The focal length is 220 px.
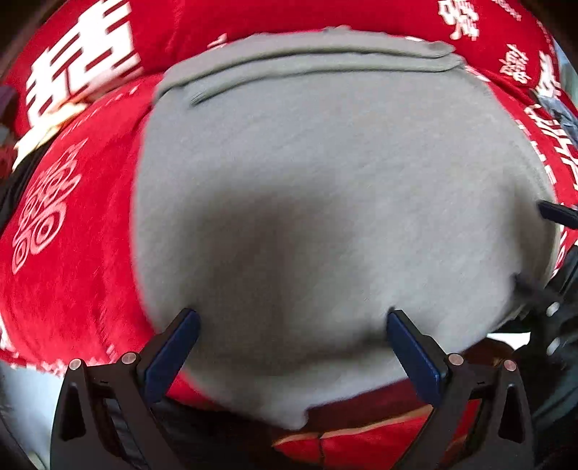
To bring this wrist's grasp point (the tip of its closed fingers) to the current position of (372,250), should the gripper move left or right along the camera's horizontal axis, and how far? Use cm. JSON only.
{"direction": "right", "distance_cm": 4.1}

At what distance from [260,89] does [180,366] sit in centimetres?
18.6

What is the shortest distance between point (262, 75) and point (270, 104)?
0.043 m

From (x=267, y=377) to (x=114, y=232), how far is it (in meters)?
0.158

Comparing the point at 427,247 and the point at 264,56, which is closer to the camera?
the point at 427,247

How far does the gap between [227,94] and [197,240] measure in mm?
119

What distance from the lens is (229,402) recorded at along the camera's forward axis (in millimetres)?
100

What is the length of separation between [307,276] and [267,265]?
2.0cm

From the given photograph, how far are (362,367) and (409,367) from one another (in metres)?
0.030

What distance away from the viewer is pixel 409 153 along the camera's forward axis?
0.115 m

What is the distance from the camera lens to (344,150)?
0.117 m

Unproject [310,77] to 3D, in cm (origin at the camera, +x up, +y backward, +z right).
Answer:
(13.5, -14.1, 1.6)

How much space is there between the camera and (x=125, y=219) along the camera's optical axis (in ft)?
0.471

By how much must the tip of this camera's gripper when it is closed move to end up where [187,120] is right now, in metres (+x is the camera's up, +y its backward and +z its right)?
(0.130, -0.006, -0.078)

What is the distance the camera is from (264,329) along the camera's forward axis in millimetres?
103

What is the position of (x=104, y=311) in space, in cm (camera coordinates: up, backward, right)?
(-5.1, -12.5, -14.7)

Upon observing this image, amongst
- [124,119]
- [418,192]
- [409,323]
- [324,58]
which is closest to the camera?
[409,323]

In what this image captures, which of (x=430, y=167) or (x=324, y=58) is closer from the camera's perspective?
(x=430, y=167)

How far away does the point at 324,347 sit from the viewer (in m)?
0.100

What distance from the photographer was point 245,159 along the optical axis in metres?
0.120

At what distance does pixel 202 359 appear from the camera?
103mm

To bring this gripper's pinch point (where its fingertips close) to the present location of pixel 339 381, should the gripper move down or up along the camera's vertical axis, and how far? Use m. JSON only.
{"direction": "down", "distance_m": 0.036}

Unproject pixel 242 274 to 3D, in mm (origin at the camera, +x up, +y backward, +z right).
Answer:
(-14, -108, -24)

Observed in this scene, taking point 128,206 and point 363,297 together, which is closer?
point 363,297

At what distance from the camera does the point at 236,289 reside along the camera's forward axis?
10.7 centimetres

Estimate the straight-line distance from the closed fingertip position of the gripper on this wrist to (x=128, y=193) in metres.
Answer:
0.167

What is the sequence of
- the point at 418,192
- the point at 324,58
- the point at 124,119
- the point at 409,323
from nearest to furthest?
the point at 409,323, the point at 418,192, the point at 324,58, the point at 124,119
